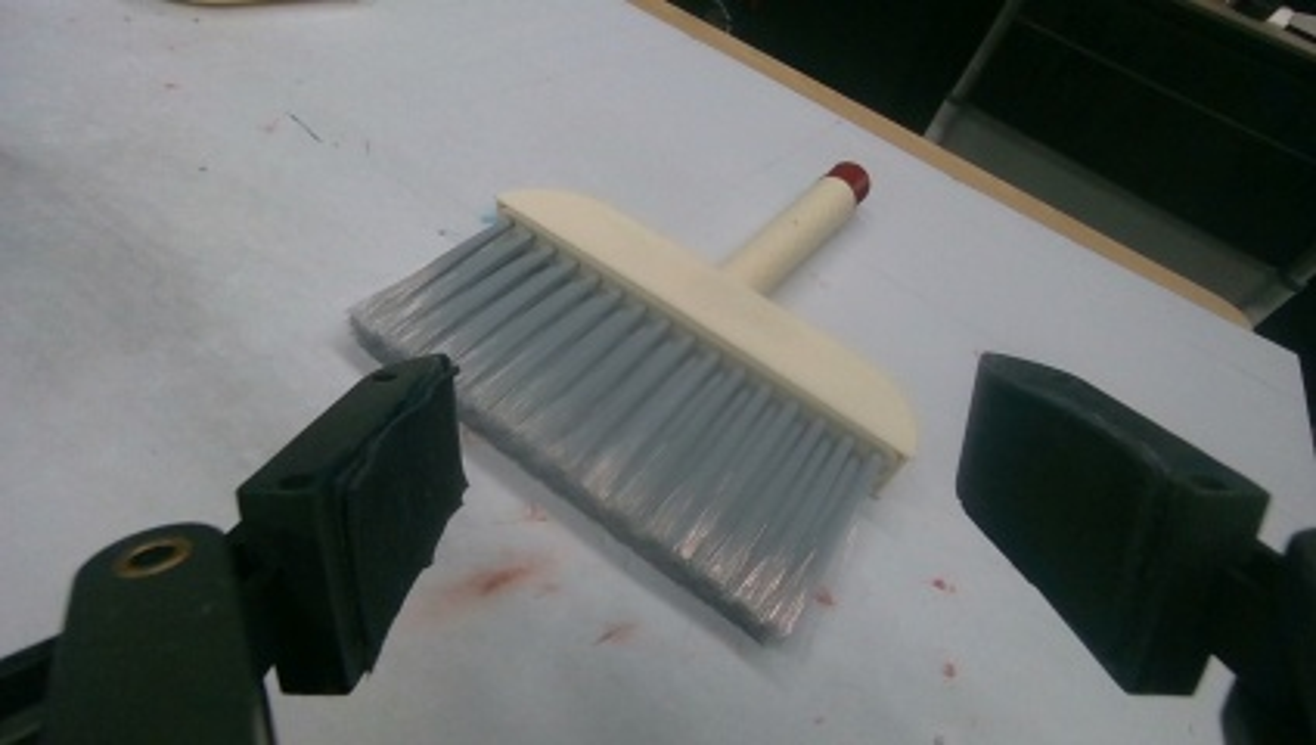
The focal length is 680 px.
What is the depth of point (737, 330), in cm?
21.6
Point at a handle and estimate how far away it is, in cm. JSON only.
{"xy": [793, 237], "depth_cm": 27.1}
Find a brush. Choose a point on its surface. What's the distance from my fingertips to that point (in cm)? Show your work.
Where the fingertips would meet: pixel (710, 411), depth ≈ 11.2 cm
Brush: pixel (668, 398), depth ≈ 20.0 cm
Ahead = object depth - fingertip depth = 20.0 - 11.2 = 8.8 cm
Right of the fingertips ≈ -0.5 cm
Down from the fingertips ≈ 0.1 cm
Straight-line distance = √(ahead² + right² + down²) = √(8.8² + (-0.5)² + 0.1²) = 8.8 cm
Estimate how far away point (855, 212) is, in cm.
34.6
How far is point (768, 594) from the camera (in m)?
0.167
